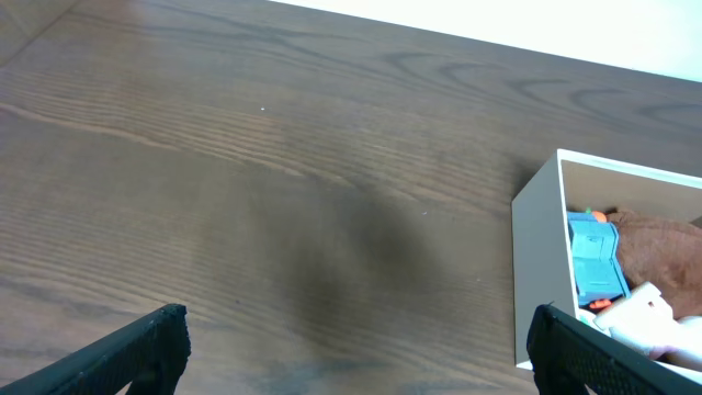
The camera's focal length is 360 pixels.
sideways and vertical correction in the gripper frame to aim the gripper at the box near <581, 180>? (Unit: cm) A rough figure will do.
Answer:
right 23 cm / down 7 cm
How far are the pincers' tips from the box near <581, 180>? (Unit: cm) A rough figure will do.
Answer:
36 cm
